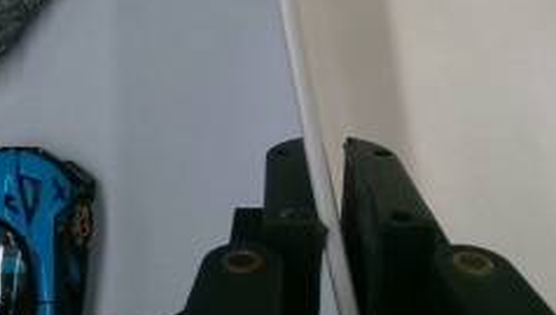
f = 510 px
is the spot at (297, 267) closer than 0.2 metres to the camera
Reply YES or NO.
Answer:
YES
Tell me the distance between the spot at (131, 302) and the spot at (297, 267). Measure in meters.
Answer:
0.157 metres
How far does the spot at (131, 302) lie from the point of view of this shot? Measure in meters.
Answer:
0.216 metres
